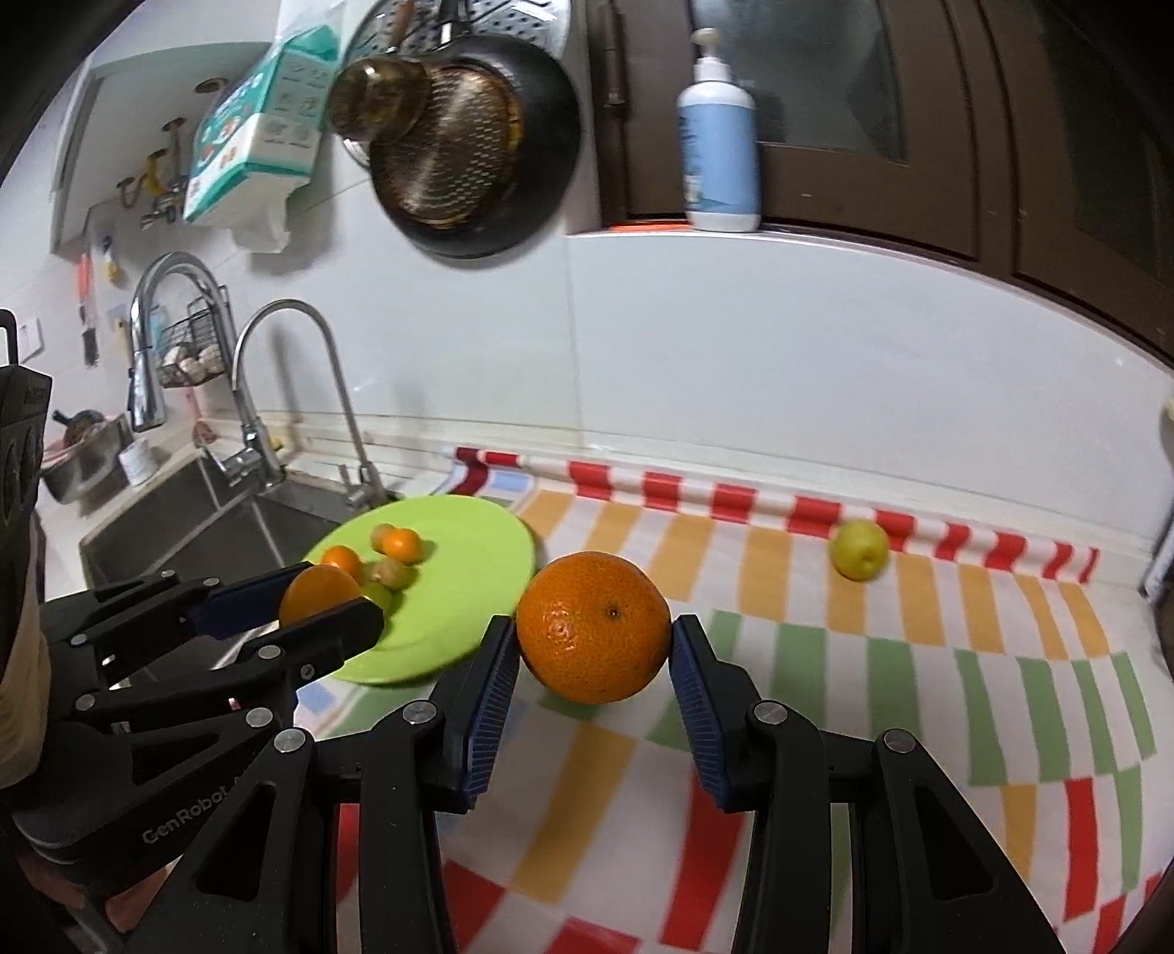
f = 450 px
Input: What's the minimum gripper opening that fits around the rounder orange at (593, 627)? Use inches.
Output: It's about 1.6in across.
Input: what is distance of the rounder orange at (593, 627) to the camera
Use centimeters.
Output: Roughly 10.6cm from the viewpoint.
